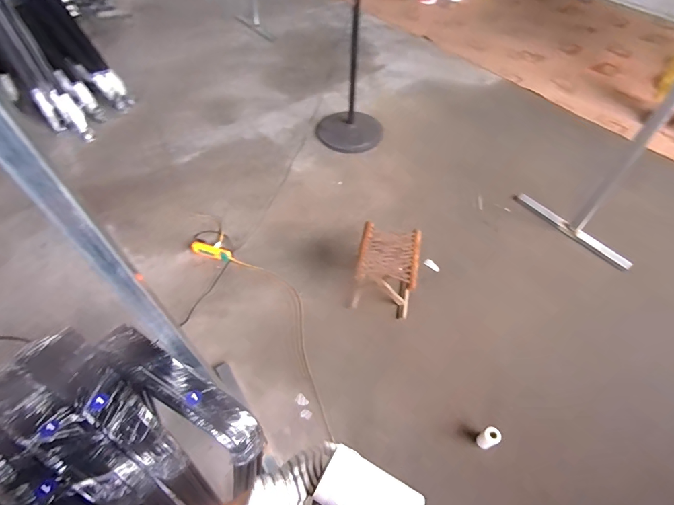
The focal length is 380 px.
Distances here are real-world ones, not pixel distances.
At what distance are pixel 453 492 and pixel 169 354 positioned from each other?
3.683 feet

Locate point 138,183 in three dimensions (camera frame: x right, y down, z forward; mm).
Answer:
(-1168, -406, 2226)

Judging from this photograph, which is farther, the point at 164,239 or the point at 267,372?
the point at 164,239

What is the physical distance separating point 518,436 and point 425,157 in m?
1.558

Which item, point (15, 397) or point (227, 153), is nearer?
point (15, 397)

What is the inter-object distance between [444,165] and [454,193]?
232mm

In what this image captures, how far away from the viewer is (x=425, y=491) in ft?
4.090

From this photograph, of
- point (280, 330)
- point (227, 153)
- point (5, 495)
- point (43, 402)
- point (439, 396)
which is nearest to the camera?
point (5, 495)

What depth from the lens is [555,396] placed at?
1.477 meters

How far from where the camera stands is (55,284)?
180.9cm

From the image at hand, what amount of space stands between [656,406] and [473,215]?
3.991ft

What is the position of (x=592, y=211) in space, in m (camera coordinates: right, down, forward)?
(1.211, -0.194, 1.783)

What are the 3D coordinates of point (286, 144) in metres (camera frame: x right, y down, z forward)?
(-0.318, -0.678, 2.375)

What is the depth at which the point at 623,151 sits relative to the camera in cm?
164.8

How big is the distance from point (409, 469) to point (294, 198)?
1.443 m

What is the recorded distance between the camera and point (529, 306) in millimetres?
1812

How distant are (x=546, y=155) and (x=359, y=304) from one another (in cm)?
168.6

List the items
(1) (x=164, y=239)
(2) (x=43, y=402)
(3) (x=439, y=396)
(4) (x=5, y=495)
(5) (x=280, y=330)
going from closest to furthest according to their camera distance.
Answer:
1. (4) (x=5, y=495)
2. (2) (x=43, y=402)
3. (3) (x=439, y=396)
4. (5) (x=280, y=330)
5. (1) (x=164, y=239)

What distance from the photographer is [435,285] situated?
6.096ft

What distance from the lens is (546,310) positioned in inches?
71.79

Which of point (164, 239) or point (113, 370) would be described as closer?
point (113, 370)

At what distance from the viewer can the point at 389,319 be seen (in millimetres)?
1631

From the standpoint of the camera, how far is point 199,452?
127.9 centimetres
